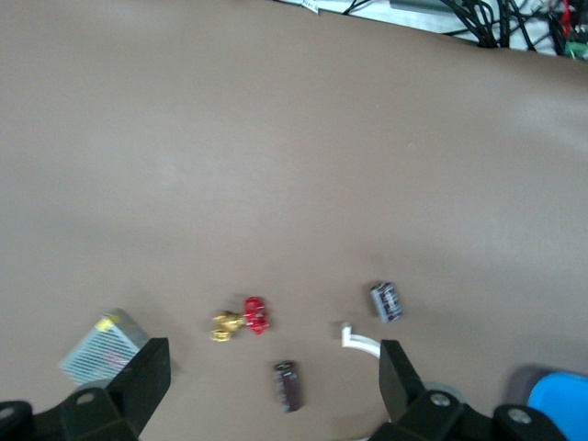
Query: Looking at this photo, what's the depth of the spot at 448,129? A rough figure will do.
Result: 19 in
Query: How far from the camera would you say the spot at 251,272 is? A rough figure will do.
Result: 20 in
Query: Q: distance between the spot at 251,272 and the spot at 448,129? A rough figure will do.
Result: 13 in
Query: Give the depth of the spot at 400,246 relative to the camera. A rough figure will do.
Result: 20 in
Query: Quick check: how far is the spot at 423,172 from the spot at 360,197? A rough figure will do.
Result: 4 in
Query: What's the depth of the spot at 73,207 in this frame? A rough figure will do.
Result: 21 in
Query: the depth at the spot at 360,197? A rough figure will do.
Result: 20 in
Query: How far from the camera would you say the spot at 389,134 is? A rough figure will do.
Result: 19 in
